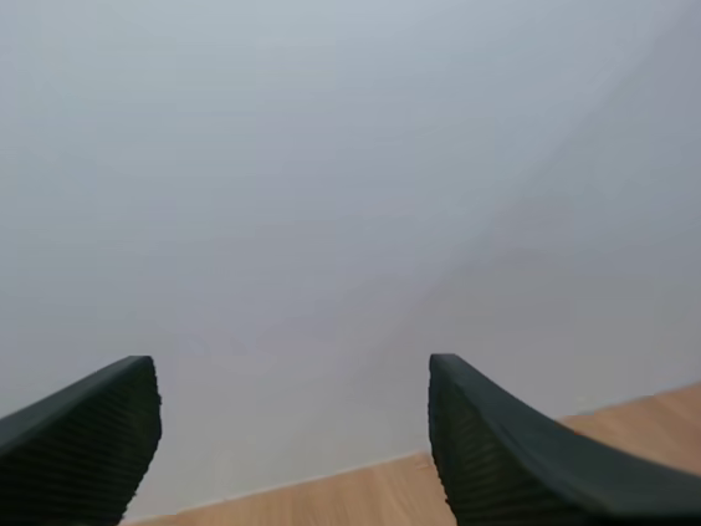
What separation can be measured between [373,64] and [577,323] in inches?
13.62

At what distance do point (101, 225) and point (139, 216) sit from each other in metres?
0.035

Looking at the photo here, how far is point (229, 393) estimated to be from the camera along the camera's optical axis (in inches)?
19.38

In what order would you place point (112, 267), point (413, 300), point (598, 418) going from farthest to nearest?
point (598, 418), point (413, 300), point (112, 267)

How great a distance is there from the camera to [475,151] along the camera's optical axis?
0.461 meters

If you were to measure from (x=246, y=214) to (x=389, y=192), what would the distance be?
13.6 cm

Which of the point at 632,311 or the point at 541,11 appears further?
the point at 632,311

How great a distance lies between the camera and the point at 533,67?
0.451m

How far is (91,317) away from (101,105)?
0.635 ft

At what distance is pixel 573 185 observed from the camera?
1.600ft

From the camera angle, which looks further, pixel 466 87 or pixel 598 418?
pixel 598 418

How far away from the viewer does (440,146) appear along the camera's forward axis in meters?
0.454

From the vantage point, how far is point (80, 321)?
1.468 feet

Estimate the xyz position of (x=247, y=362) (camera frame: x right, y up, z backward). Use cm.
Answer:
(-10.3, -10.0, -48.6)

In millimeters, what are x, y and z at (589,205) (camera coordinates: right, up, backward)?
(246, 59, -496)

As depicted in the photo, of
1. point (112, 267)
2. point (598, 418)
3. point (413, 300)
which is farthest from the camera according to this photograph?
point (598, 418)

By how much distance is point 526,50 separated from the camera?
44.6 centimetres

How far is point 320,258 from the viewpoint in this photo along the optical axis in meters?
0.467

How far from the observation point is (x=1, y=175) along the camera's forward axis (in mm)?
400

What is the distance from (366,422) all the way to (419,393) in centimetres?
6.5

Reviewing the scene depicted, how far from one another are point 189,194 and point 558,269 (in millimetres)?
376

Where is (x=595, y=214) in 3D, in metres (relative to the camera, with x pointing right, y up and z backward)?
(0.254, 0.050, -0.499)
